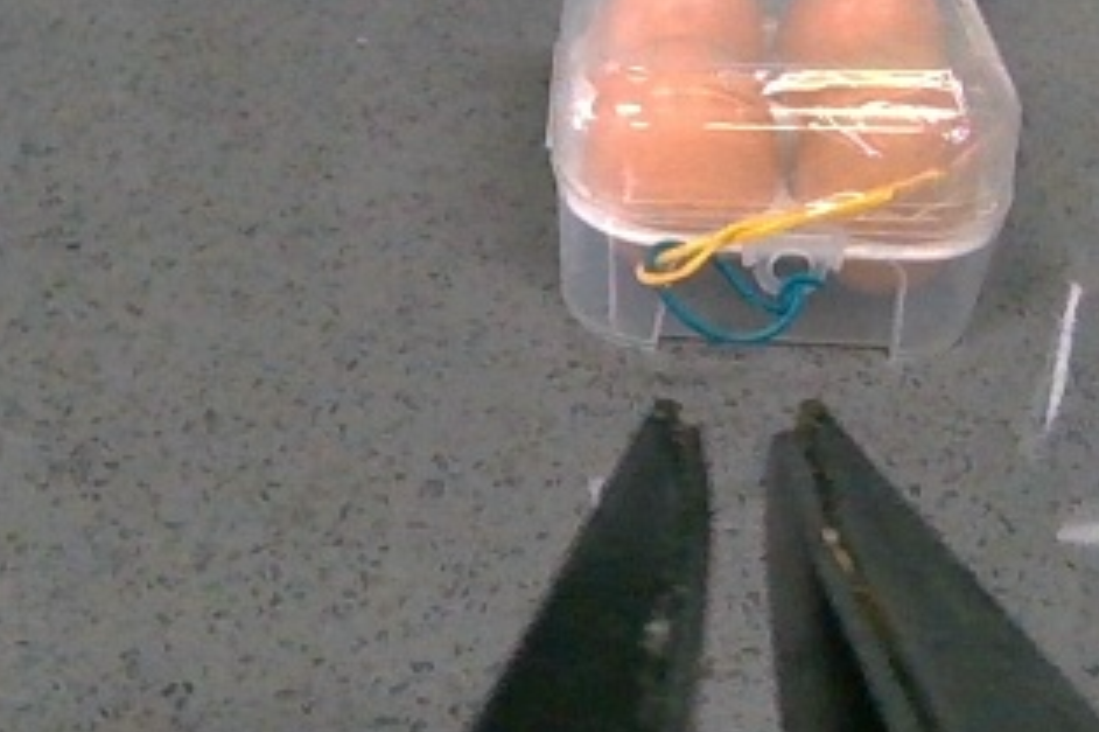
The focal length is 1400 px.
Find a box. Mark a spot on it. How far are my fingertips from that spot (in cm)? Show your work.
Where the fingertips would meet: pixel (718, 453), depth: about 10.2 cm
Box: pixel (782, 138), depth: about 28.9 cm
Ahead = object depth - fingertip depth = 28.9 - 10.2 = 18.7 cm
Right of the fingertips: about 2.9 cm
Down from the fingertips: about -2.6 cm
Total distance = sqrt(ahead^2 + right^2 + down^2) = sqrt(18.7^2 + 2.9^2 + (-2.6)^2) = 19.1 cm
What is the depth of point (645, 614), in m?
0.07
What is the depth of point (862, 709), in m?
0.08
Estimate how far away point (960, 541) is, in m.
0.26
